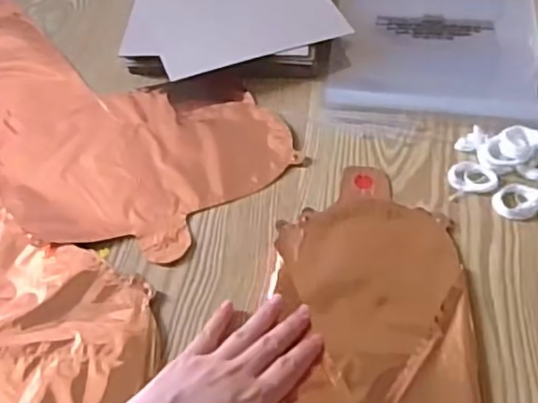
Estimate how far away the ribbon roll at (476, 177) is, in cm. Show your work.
Opposite edges: (447, 175), (499, 179)
Physical span ≈ 4.3 cm
Span in the image = √((499 - 447)² + (179 - 175)²) = 52 px
Focal length ≈ 650 px
Distance from the camera = focal length × physical span / span in the image = 650 × 4.3 / 52 = 53.8 cm
